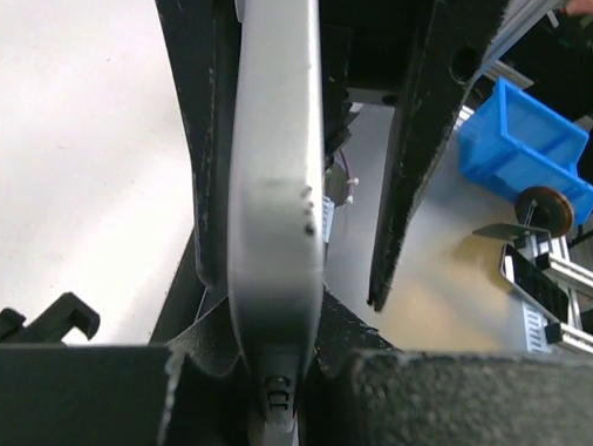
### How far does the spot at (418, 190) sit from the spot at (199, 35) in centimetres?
8.2

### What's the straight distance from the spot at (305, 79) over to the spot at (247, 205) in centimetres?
2.2

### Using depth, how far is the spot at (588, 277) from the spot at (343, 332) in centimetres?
84.6

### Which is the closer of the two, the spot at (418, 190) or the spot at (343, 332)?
spot at (343, 332)

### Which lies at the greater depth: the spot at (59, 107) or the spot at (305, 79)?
spot at (59, 107)

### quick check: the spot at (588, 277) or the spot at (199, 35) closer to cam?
spot at (199, 35)

